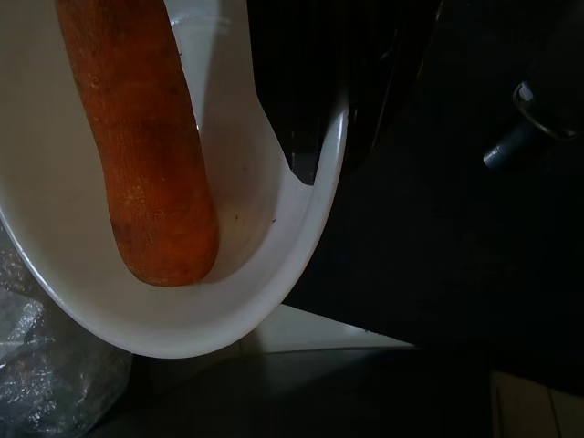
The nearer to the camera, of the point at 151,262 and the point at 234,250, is the point at 151,262.
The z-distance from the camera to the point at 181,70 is 0.107 meters.
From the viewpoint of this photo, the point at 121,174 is 0.100 meters away.
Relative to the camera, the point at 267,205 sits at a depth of 0.125 meters.
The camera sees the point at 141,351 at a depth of 0.106 meters.
